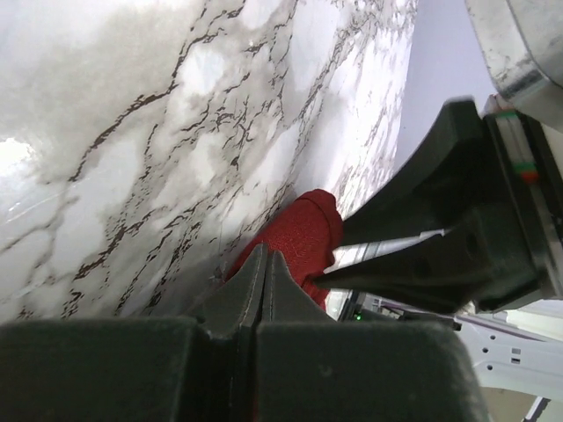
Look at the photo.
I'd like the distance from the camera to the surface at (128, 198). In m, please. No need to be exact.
0.08 m
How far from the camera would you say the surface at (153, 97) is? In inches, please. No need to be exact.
3 in
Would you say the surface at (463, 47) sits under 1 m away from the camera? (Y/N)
Y
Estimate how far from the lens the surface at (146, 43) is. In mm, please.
79 mm
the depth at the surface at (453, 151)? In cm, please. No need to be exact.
13 cm
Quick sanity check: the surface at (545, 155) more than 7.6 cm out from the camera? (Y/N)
Y
